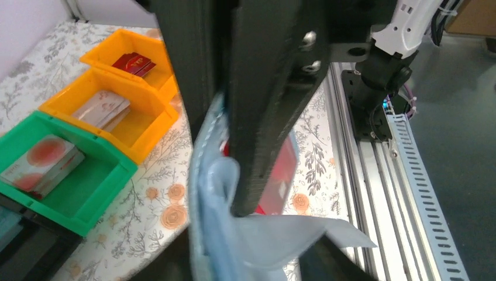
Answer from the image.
1. Quick one, camera's view: which side of the metal rail located at (362, 176) is closer to the gripper, right or left?
left
2. In a re-render with exponential distance fog, which would show stronger contrast, the red credit card located at (282, 170) or the metal rail located at (362, 176)?
the red credit card
3. Of the two sideways gaps around the black bin located at (30, 249), is the gap to the left border the larger one?
no
4. With +z pointing forward from the camera, does the metal rail located at (362, 176) have the lesser z coordinate compared with the red credit card located at (282, 170)?
no
5. Moving sideways, through which edge could the black bin located at (30, 249) leave the frame only after the longer trip: right or left?
right
